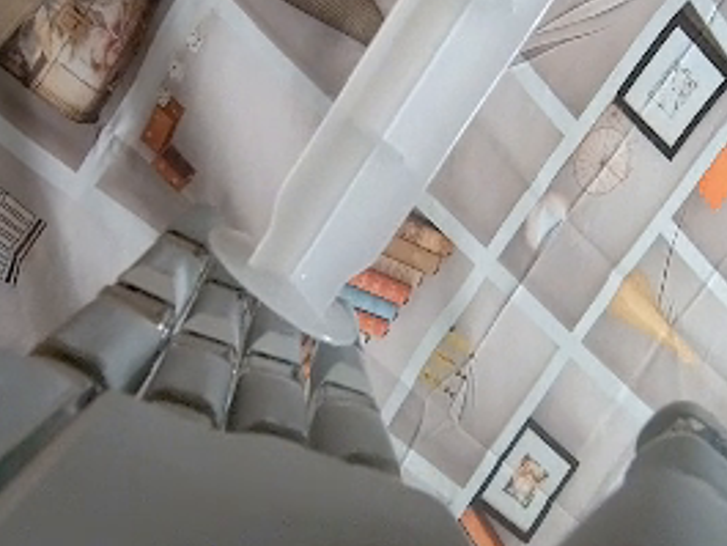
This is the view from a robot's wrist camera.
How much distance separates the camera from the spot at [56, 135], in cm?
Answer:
50.3 cm
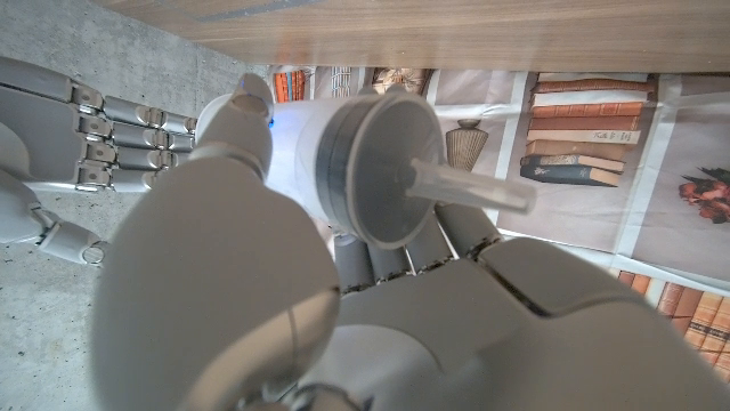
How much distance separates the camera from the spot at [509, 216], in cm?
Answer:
44.7 cm
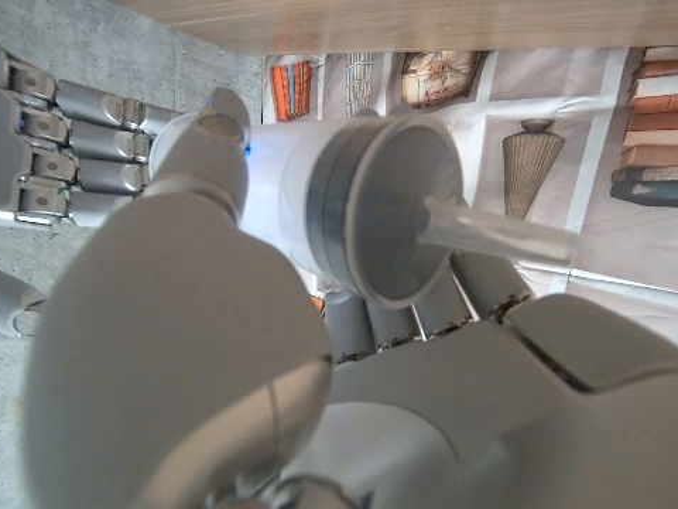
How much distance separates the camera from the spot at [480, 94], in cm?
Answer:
45.7 cm
